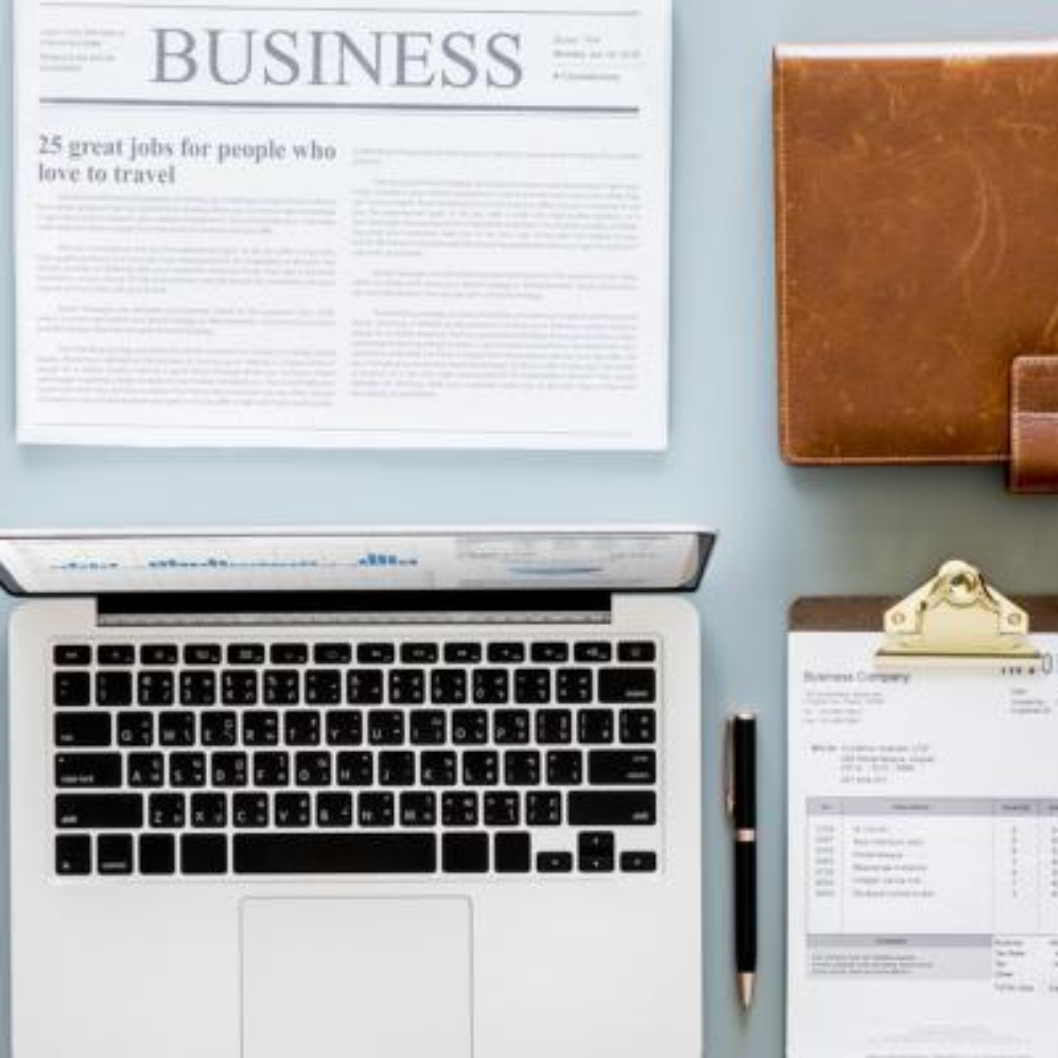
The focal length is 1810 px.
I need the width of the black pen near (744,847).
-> 1.0 centimeters
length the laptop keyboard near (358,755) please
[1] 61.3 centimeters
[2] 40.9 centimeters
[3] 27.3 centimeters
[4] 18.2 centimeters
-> [3] 27.3 centimeters
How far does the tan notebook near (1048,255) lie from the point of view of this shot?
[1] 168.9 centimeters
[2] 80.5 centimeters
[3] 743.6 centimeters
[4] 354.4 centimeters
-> [2] 80.5 centimeters
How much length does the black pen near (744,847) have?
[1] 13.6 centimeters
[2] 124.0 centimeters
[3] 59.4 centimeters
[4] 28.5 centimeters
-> [1] 13.6 centimeters
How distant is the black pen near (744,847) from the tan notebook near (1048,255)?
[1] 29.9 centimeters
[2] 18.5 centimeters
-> [1] 29.9 centimeters
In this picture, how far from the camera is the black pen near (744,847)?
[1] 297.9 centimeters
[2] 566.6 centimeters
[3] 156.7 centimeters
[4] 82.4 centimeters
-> [4] 82.4 centimeters
